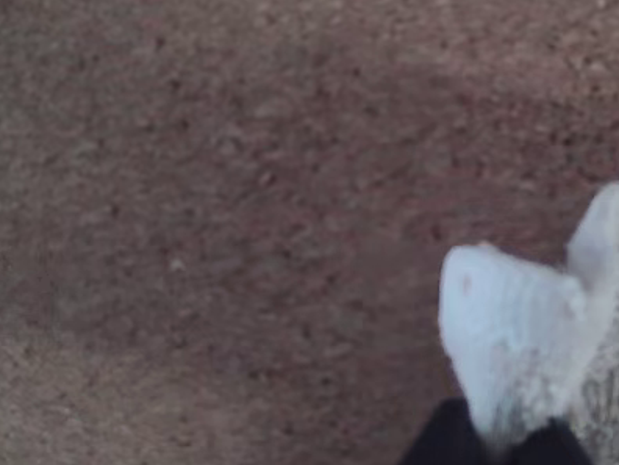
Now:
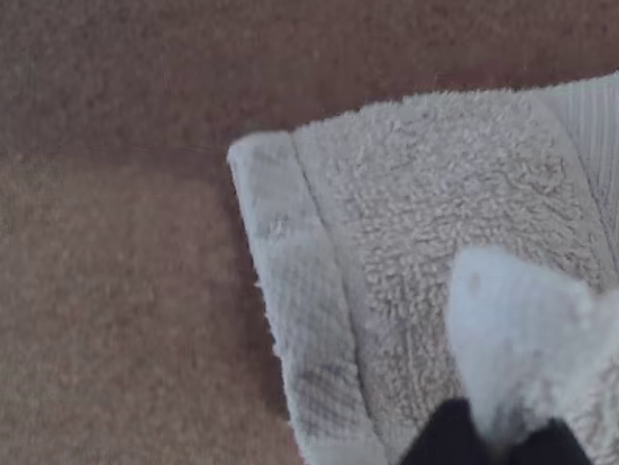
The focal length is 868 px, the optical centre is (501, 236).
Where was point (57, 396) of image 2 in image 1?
out of view
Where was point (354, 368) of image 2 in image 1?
out of view
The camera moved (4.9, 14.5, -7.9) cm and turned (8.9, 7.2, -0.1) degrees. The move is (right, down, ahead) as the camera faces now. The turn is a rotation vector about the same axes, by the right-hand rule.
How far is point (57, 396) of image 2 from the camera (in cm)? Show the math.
Match in image 1: out of view, so can't triangulate
Depth by eye: about 18.2 cm
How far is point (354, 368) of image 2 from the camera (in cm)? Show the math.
Match in image 1: out of view, so can't triangulate
Depth by eye: about 16.8 cm
